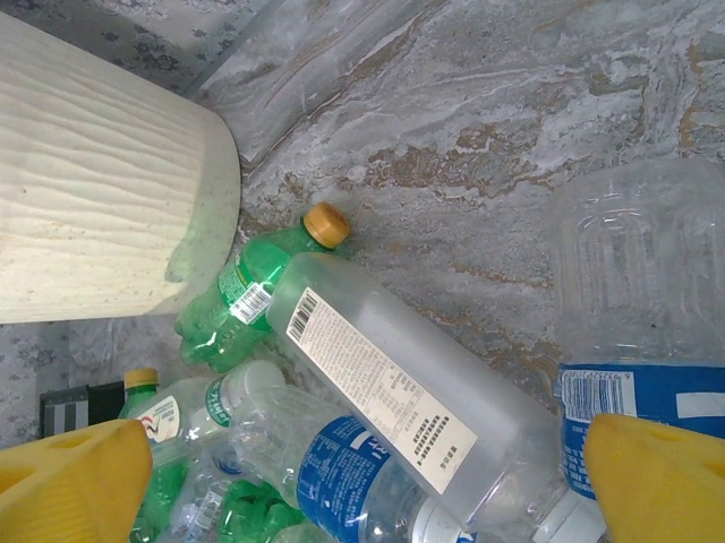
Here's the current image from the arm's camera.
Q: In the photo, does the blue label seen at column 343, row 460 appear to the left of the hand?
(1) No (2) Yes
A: (2)
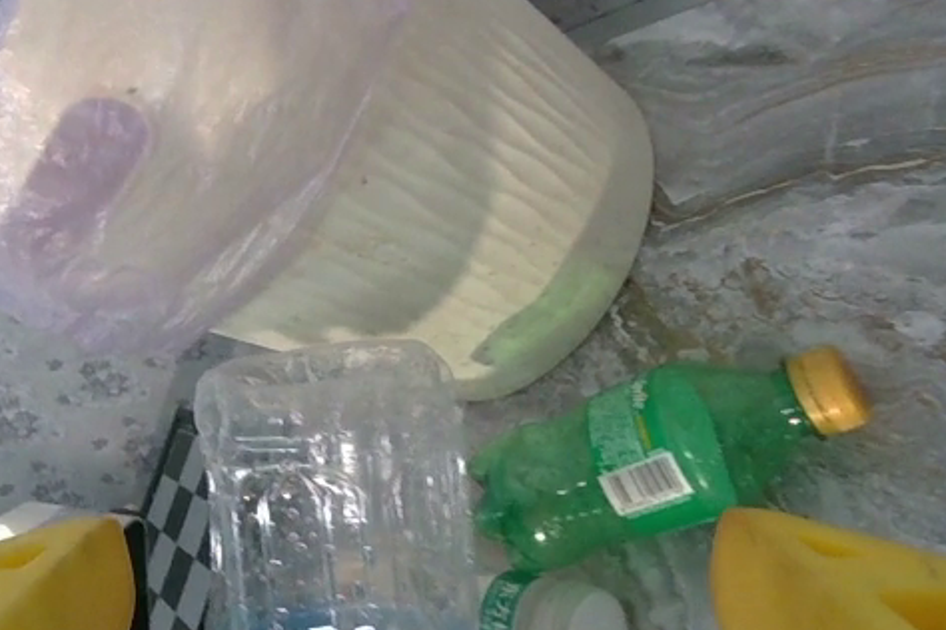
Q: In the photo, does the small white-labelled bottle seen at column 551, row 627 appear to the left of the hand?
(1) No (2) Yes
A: (1)
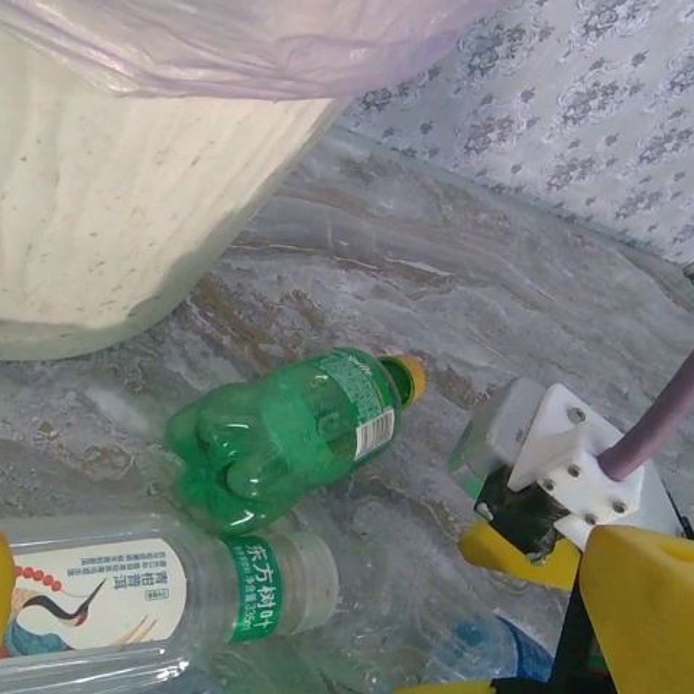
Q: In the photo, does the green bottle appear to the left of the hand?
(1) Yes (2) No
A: (1)
